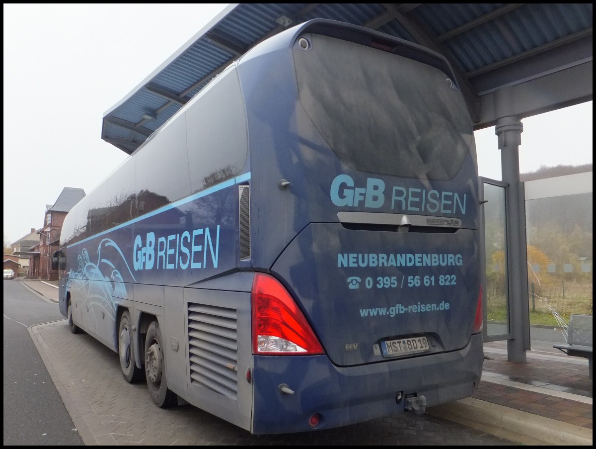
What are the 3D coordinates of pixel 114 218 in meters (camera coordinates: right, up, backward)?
(-2.98, 0.11, -8.05)

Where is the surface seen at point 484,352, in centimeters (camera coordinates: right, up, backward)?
(313, -215, -828)

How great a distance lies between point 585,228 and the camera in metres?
9.30

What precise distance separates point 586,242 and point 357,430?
6.83 m

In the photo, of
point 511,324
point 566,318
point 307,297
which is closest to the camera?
point 307,297

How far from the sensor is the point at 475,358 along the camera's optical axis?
4336mm

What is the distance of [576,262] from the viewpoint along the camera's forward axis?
370 inches

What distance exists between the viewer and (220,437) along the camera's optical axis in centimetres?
471

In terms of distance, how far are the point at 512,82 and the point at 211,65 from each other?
16.4 ft

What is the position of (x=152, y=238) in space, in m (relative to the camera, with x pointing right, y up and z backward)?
(-1.72, -0.17, -5.85)

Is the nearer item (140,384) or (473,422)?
(473,422)

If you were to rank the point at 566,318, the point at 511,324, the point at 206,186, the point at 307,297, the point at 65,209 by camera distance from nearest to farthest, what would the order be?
1. the point at 307,297
2. the point at 206,186
3. the point at 511,324
4. the point at 566,318
5. the point at 65,209

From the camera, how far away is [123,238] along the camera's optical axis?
7.35 m

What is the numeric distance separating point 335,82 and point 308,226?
1.21 m

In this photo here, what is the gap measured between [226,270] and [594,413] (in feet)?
12.4

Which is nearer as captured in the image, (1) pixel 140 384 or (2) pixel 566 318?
(1) pixel 140 384

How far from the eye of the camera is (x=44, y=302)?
29.3 metres

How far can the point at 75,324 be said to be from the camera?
13.1 metres

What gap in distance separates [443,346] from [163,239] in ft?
10.2

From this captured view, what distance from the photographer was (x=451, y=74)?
15.5 ft

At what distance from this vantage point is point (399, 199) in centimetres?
401

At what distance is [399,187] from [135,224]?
4.07 m
